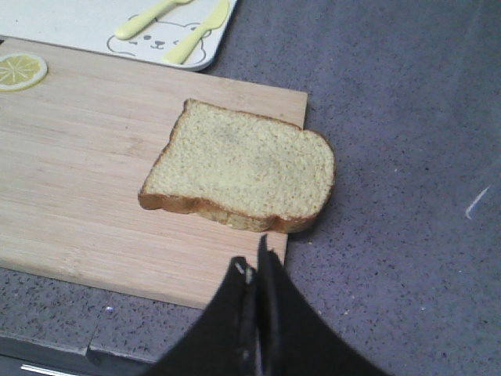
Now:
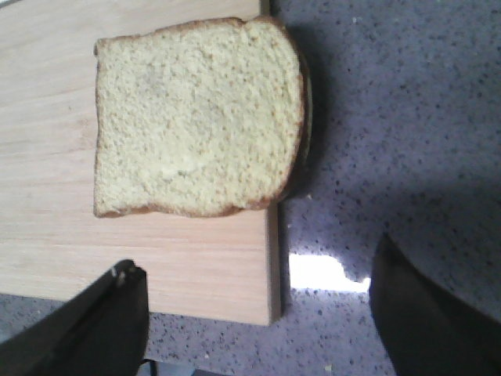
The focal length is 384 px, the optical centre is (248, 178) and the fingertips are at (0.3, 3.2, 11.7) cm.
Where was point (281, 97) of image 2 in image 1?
[321, 170]
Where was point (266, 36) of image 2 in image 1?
[315, 140]
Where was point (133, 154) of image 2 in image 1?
[197, 165]
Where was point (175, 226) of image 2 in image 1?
[203, 228]
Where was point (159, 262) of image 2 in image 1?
[177, 251]
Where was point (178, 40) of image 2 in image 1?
[255, 121]
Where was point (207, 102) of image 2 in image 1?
[269, 156]
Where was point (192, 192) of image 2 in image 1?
[244, 200]
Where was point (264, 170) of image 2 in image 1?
[304, 202]
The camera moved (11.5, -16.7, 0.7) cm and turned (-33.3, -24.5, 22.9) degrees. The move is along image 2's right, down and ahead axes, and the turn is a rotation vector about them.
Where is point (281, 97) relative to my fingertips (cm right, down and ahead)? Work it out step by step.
Same point in image 1: (321, 170)
Lens distortion: small
With the camera's turn undone = (321, 170) rotated by (33.3, 24.5, -22.9) degrees = (496, -211)
Parallax in y = -211 - 97 = -308 px
Pixels from centre = -211 - 178 = -389 px
Depth = (focal length * move down - pixels from centre * move ahead) / parallax = (384 * (-16.7) - (-389) * 0.7) / (-308) = (-6412.8 - (-272.3)) / (-308) = -6140.5 / (-308) = 19.9 cm
Right of the camera = (x - centre x) * depth / focal length = (281 - 248) * 19.9 / 384 = 1.7 cm
Down from the camera = (y - centre y) * depth / focal length = (97 - 178) * 19.9 / 384 = -4.2 cm
From the fingertips = (right, down, depth) - fingertips = (1.7, -4.2, 19.9) - (0.3, 3.2, 11.7) = (1.4, -7.4, 8.2) cm
Would the fingertips close on that exact spot? no
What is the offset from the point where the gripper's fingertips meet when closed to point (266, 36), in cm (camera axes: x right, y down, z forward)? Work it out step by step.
Same point in image 1: (315, 140)
Lens distortion: small
With the camera's turn undone = (315, 140) rotated by (33.3, 24.5, -22.9) degrees = (475, -261)
Parallax in y = -261 - 36 = -297 px
Pixels from centre = -261 - 178 = -439 px
Depth = (focal length * move down - pixels from centre * move ahead) / parallax = (384 * (-16.7) - (-439) * 0.7) / (-297) = (-6412.8 - (-307.3)) / (-297) = -6105.5 / (-297) = 20.6 cm
Right of the camera = (x - centre x) * depth / focal length = (266 - 248) * 20.6 / 384 = 1.0 cm
Down from the camera = (y - centre y) * depth / focal length = (36 - 178) * 20.6 / 384 = -7.6 cm
From the fingertips = (right, down, depth) - fingertips = (1.0, -7.6, 20.6) - (0.3, 3.2, 11.7) = (0.7, -10.8, 8.9) cm
Would the fingertips close on that exact spot? no
